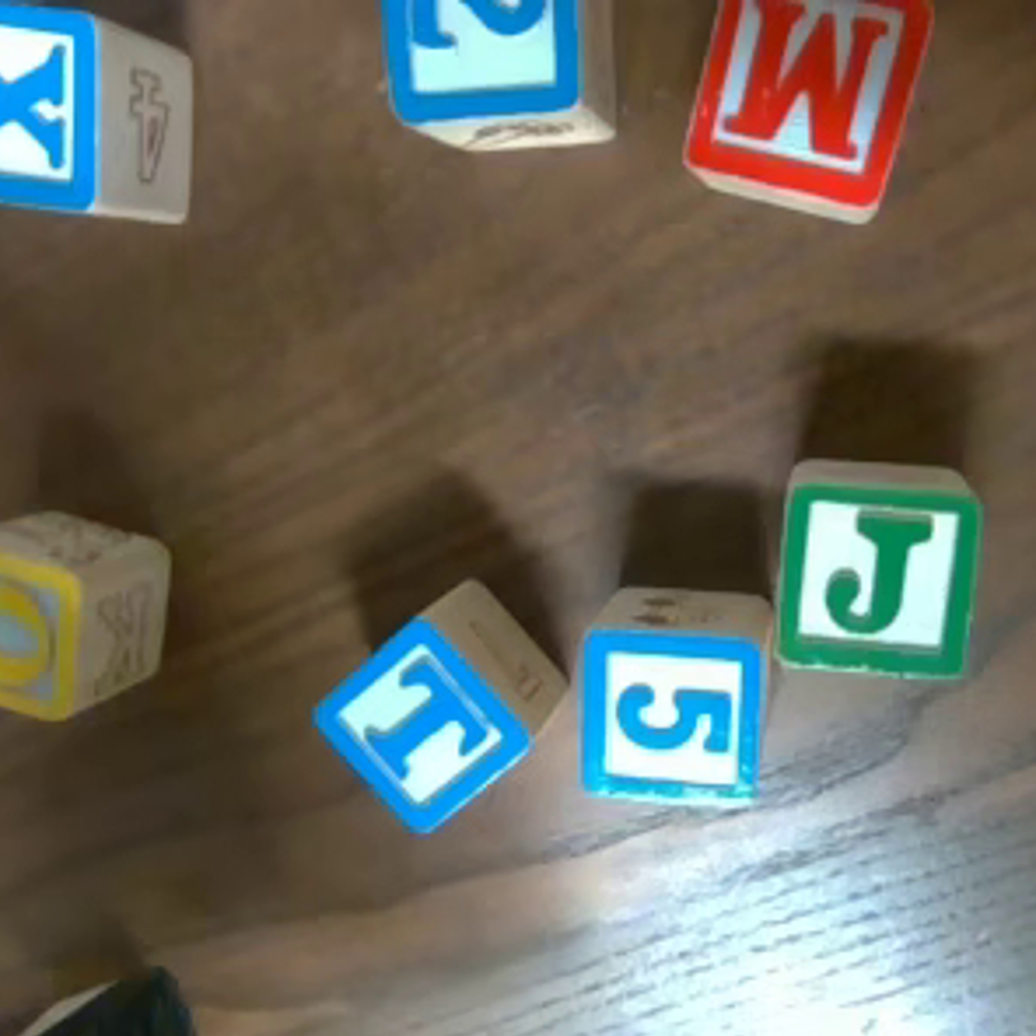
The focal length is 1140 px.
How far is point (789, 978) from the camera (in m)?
0.23
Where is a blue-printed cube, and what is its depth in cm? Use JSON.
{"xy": [61, 92], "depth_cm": 18.1}
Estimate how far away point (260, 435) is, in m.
0.22
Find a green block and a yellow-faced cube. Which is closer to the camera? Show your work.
Green block: at (883, 519), depth ≈ 17.7 cm
Yellow-faced cube: at (50, 582), depth ≈ 20.5 cm
Comparison: 17.7 < 20.5
Closer: green block
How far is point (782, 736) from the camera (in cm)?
22.1
